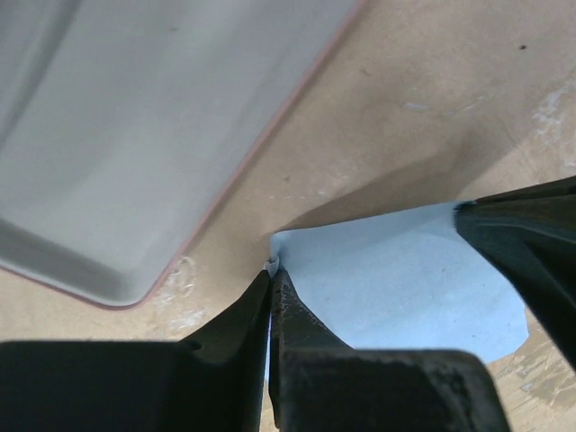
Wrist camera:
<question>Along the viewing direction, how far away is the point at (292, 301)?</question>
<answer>10.5 cm.</answer>
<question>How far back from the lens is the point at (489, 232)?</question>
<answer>12.3 cm.</answer>
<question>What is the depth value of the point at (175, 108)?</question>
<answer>11.6 cm.</answer>
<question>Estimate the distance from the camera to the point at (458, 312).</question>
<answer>17.9 cm.</answer>
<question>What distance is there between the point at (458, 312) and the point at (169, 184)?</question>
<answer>15.3 cm.</answer>
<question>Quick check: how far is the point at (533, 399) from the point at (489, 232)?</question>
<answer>17.7 cm.</answer>
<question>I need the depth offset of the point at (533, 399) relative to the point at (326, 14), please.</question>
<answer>11.7 cm.</answer>
